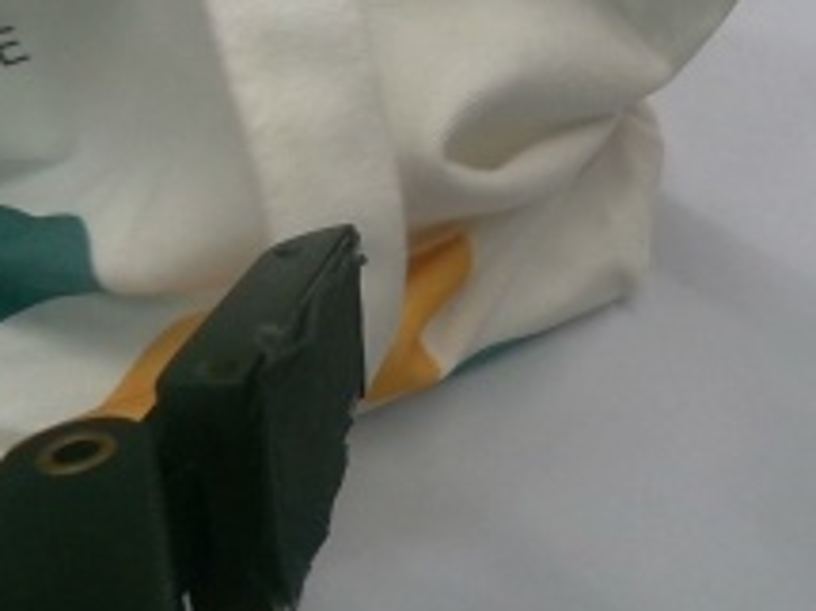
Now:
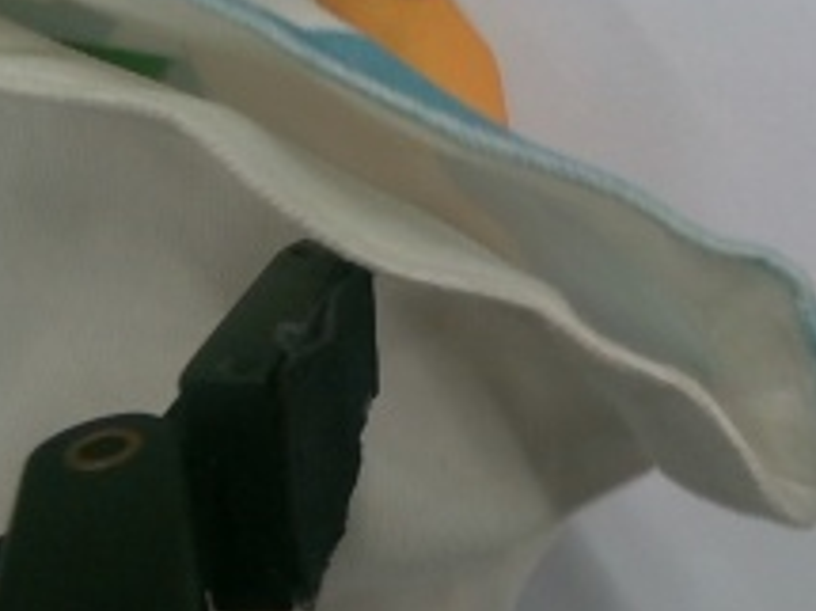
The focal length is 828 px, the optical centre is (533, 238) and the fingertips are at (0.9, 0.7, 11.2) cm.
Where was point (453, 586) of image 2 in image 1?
[608, 213]
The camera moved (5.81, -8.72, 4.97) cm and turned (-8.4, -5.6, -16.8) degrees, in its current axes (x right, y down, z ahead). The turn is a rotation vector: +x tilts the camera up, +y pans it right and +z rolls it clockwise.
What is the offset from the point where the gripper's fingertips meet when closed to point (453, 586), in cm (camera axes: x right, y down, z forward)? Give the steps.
In image 1: (608, 213)
Lens distortion: small
Corrected for the turn = (608, 213) rotated by (8.4, 5.6, 16.8) degrees = (713, 126)
Shift in y = 126 - 586 = -460 px
Pixels from centre = 126 - 238 = -112 px
Depth = (focal length * move down - pixels from centre * move ahead) / shift = (828 * (-8.72) - (-112) * 4.97) / (-460) = (-7220.16 - (-556.64)) / (-460) = -6663.52 / (-460) = 14.5 cm
Right of the camera = (x - centre x) * depth / focal length = (453 - 533) * 14.5 / 828 = -1.4 cm
Down from the camera = (y - centre y) * depth / focal length = (586 - 238) * 14.5 / 828 = 6.1 cm
From the fingertips = (right, down, depth) - fingertips = (-1.4, 6.1, 14.5) - (0.9, 0.7, 11.2) = (-2.3, 5.4, 3.3) cm
Between the fingers? no
